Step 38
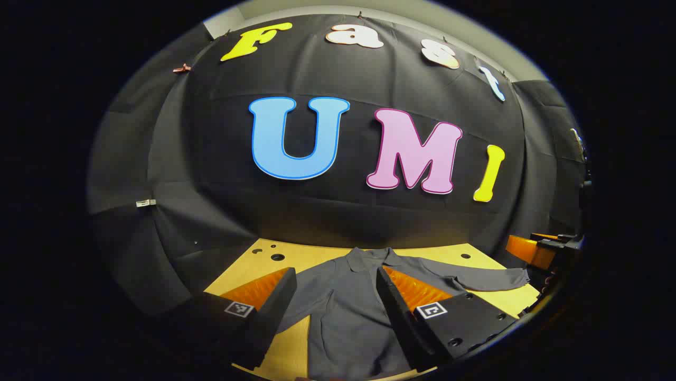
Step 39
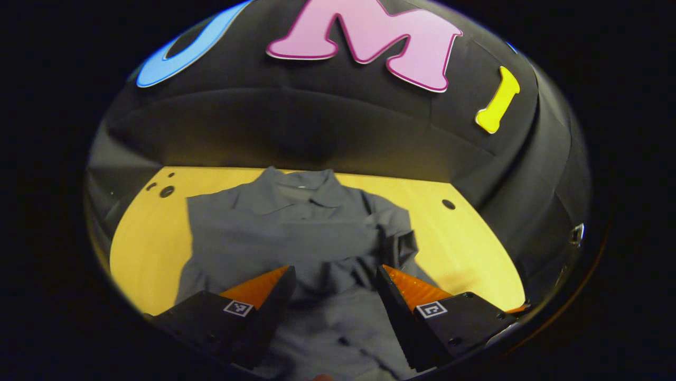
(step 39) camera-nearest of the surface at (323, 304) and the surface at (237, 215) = the surface at (323, 304)
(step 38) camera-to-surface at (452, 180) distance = 0.552 meters
